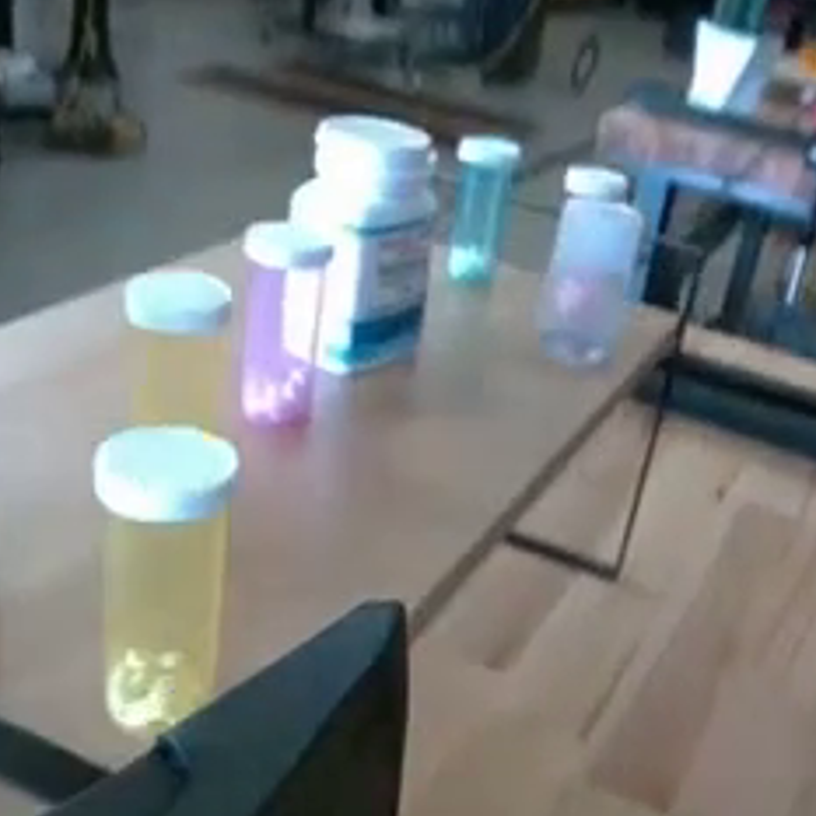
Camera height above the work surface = 31.8 centimeters
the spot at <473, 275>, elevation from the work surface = 15.2 centimeters
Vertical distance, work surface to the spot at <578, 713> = 0.0 centimeters
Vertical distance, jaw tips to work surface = 25.3 centimeters
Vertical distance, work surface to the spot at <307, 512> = 14.9 centimeters
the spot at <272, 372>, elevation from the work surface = 16.6 centimeters
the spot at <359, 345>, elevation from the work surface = 16.1 centimeters
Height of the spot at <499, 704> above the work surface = 0.0 centimeters
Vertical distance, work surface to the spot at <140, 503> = 20.7 centimeters
